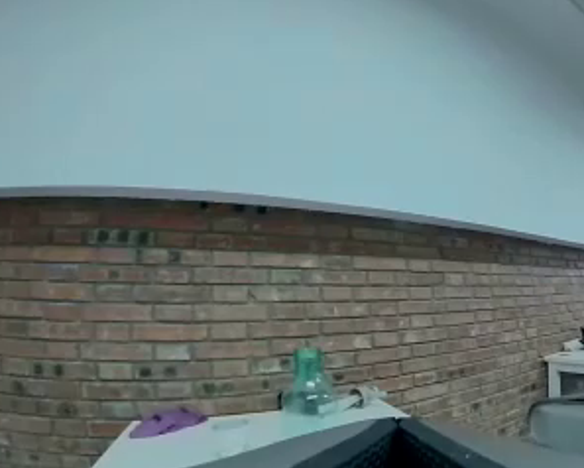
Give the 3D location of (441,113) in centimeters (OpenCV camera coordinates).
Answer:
(64.8, -58.5, 122.6)

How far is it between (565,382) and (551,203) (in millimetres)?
1088

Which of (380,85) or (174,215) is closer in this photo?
(174,215)

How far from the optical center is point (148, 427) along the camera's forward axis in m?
0.761

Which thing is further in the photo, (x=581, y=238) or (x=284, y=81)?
(x=581, y=238)

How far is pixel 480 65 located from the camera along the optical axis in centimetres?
141.4

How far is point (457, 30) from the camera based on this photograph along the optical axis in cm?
145.2

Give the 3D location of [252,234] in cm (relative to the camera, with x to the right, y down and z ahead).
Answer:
(-13.5, 0.3, 106.4)

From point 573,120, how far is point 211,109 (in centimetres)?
248.3

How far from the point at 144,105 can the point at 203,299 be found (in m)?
0.646

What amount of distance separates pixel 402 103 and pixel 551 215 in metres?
1.074

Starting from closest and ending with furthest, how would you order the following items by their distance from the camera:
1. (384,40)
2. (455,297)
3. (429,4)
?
1. (455,297)
2. (384,40)
3. (429,4)

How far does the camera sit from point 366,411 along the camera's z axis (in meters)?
0.801

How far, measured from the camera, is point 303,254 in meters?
1.078

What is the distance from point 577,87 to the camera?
1778 mm

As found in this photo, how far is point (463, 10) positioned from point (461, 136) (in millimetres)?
1120

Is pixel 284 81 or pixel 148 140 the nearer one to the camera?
pixel 148 140

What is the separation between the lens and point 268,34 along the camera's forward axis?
1.130 m

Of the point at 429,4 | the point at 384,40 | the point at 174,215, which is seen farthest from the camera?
the point at 429,4

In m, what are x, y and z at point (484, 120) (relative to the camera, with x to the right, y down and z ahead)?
(0.943, -0.629, 1.293)

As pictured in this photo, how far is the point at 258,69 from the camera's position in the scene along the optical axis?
1.078m

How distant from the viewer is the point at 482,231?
1169mm

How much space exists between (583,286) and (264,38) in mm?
2353
